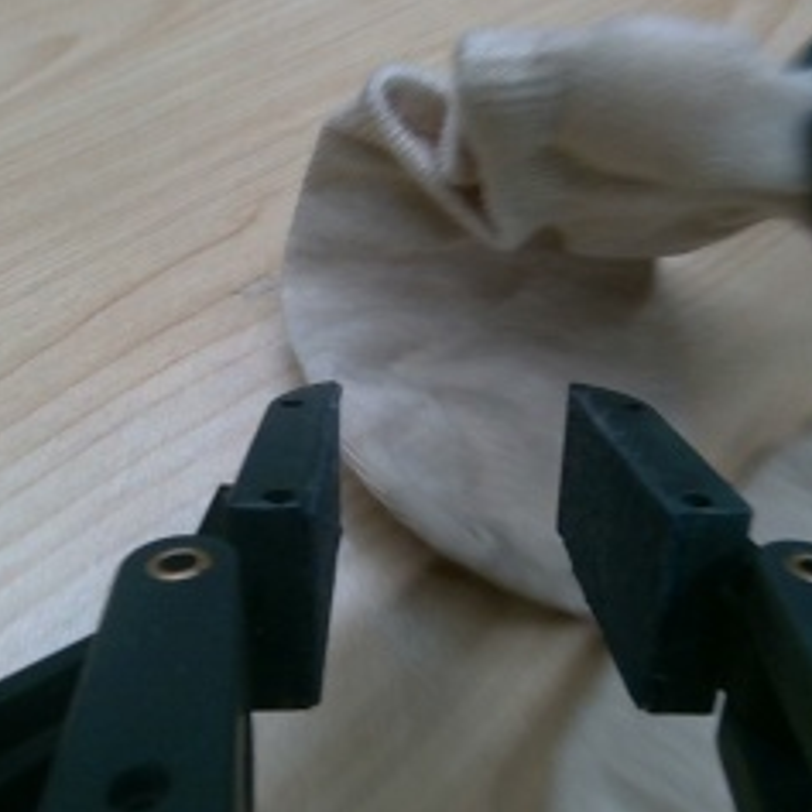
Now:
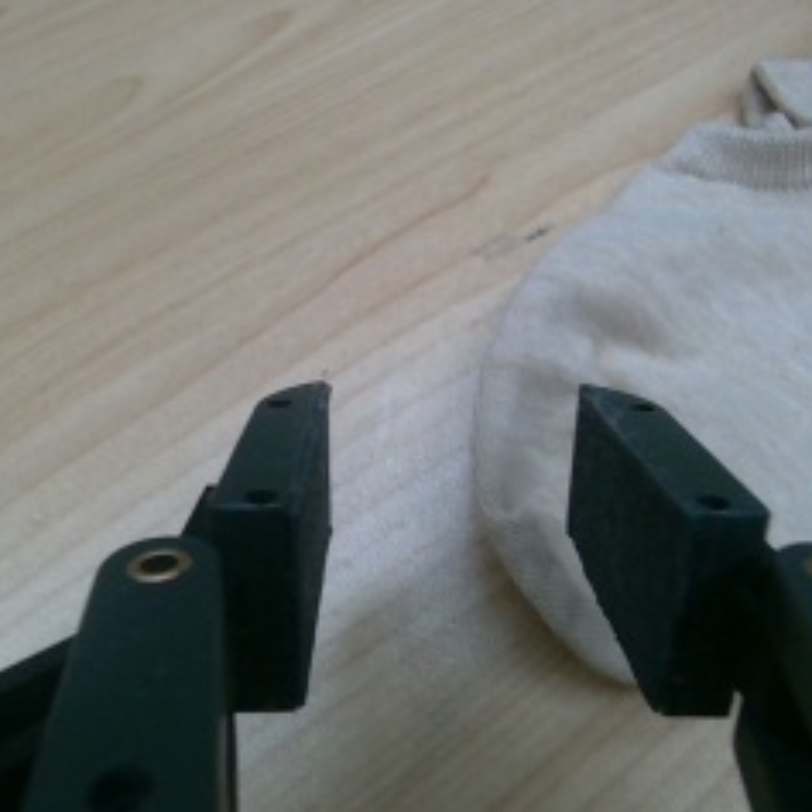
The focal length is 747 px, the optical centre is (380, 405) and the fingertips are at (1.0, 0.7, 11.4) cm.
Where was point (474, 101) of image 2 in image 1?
[252, 136]
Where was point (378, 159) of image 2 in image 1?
[148, 194]
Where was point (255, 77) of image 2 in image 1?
[28, 104]
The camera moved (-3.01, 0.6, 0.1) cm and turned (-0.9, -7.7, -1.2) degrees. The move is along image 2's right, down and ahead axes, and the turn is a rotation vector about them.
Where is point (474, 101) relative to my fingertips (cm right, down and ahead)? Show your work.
In image 1: (252, 136)
Lens distortion: small
Without the rotation = (252, 136) rotated by (0.9, 7.7, 1.2) degrees = (359, 125)
Parallax in x = 359 - 474 = -115 px
Pixels from centre = 359 - 380 = -21 px
Depth = (focal length · move right - pixels from centre · move ahead) / parallax = (747 · (-3.01) - (-21) · 0.1) / (-115) = (-2248.47 - (-2.1)) / (-115) = -2246.37 / (-115) = 19.5 cm
Right of the camera = (x - centre x) · depth / focal length = (474 - 380) · 19.5 / 747 = 2.5 cm
Down from the camera = (y - centre y) · depth / focal length = (101 - 405) · 19.5 / 747 = -7.9 cm
From the fingertips = (right, down, depth) - fingertips = (2.5, -7.9, 19.5) - (1.0, 0.7, 11.4) = (1.5, -8.6, 8.1) cm
Is that point where the fingertips would close? no
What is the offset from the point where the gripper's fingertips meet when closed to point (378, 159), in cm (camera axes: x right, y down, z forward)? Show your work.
In image 1: (148, 194)
Lens distortion: small
Without the rotation = (148, 194) rotated by (0.9, 7.7, 1.2) degrees = (258, 184)
Parallax in x = 258 - 378 = -120 px
Pixels from centre = 258 - 380 = -122 px
Depth = (focal length · move right - pixels from centre · move ahead) / parallax = (747 · (-3.01) - (-122) · 0.1) / (-120) = (-2248.47 - (-12.2)) / (-120) = -2236.27 / (-120) = 18.6 cm
Right of the camera = (x - centre x) · depth / focal length = (378 - 380) · 18.6 / 747 = 0.0 cm
Down from the camera = (y - centre y) · depth / focal length = (159 - 405) · 18.6 / 747 = -6.1 cm
From the fingertips = (right, down, depth) - fingertips = (0.0, -6.1, 18.6) - (1.0, 0.7, 11.4) = (-1.0, -6.8, 7.2) cm
Is that point where the fingertips would close? no
